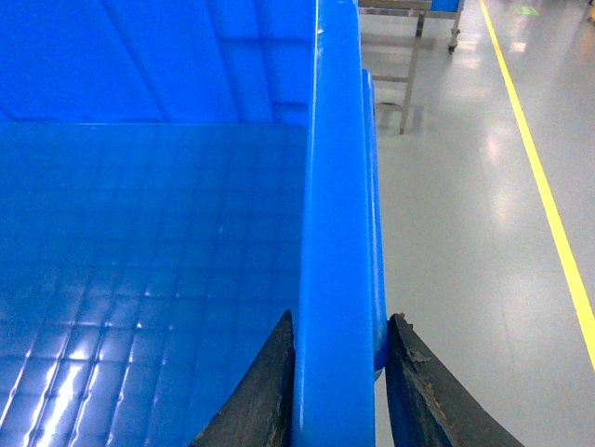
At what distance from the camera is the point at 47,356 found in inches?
9.20

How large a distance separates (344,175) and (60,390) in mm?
231

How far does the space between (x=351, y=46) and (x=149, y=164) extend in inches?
8.77

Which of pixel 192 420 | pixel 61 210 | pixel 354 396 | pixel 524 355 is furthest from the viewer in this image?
pixel 524 355

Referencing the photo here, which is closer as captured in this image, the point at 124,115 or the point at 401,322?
the point at 401,322

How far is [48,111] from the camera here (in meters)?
0.30

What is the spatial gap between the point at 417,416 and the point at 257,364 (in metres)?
0.03

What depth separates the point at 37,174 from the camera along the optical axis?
11.61 inches

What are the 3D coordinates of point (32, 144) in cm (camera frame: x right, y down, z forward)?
(-22.4, -7.2, 30.7)

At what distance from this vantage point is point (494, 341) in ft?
3.73

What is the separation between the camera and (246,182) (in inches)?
11.12

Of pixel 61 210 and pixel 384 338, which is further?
pixel 61 210

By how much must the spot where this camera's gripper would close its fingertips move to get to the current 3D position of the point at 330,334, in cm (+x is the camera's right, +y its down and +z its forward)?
(-0.4, -0.2, -2.4)

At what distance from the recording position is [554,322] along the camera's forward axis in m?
1.17

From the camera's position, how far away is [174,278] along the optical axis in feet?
0.83

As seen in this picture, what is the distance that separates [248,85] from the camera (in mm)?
263

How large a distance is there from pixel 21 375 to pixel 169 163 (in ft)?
0.56

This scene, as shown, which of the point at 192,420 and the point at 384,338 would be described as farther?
the point at 192,420

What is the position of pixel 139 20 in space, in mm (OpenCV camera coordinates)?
(-97, -124, 219)

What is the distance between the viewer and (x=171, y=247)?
264 millimetres

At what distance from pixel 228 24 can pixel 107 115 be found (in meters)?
0.15

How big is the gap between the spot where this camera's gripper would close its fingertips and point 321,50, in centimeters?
8.2

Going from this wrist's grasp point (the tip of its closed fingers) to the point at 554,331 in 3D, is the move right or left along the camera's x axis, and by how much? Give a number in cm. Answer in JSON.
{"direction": "right", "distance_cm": 76.5}

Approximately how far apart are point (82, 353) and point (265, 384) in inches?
8.53

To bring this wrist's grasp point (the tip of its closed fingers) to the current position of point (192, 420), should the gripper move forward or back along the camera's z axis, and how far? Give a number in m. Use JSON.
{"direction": "forward", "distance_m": 0.110}

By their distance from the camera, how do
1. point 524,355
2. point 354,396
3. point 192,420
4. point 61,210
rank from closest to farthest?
point 354,396 → point 192,420 → point 61,210 → point 524,355

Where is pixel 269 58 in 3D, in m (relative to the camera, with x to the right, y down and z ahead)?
(-0.023, -0.111, 0.239)
